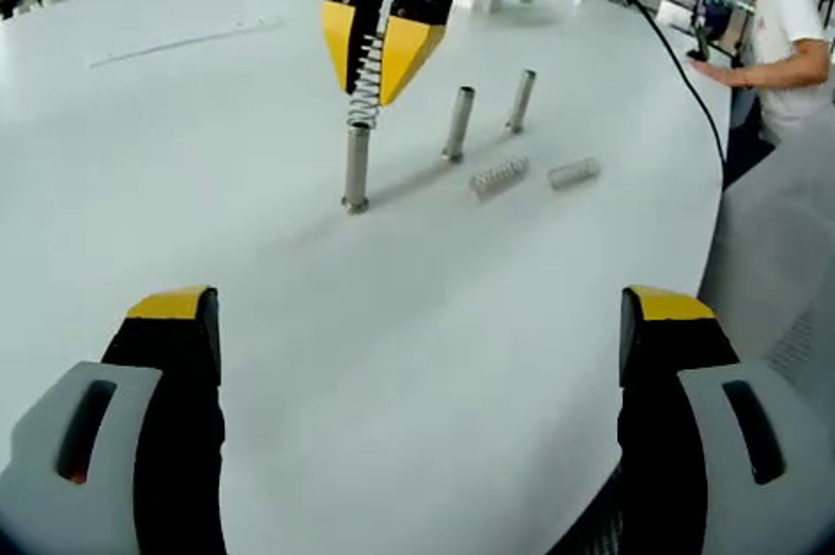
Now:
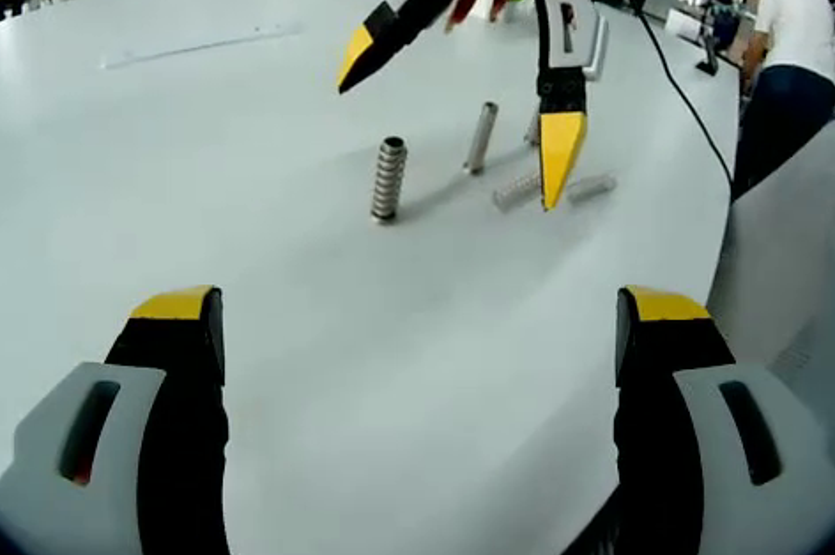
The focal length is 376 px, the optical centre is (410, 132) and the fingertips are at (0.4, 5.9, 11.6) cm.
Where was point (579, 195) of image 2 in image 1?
[561, 181]
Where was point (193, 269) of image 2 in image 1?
[177, 265]
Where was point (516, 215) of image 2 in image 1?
[495, 202]
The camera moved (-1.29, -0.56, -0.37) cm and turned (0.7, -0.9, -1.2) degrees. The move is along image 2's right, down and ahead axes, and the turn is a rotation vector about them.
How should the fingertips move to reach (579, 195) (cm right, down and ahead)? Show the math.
In image 1: (561, 181)
Lens distortion: too large to triangulate
Estimated depth: about 27.7 cm
Right of the camera: about 13.6 cm
Down from the camera: about 5.1 cm
From the fingertips = (right, down, depth) - fingertips = (13.6, 5.1, 27.7) - (0.4, 5.9, 11.6) = (13.2, -0.8, 16.1) cm
Is that point where the fingertips would close? no
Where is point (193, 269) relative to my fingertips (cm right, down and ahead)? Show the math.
In image 1: (177, 265)
Lens distortion: too large to triangulate
Estimated depth: about 17.4 cm
Right of the camera: about -12.1 cm
Down from the camera: about 7.7 cm
From the fingertips = (right, down, depth) - fingertips = (-12.1, 7.7, 17.4) - (0.4, 5.9, 11.6) = (-12.5, 1.8, 5.8) cm
Is that point where the fingertips would close? no
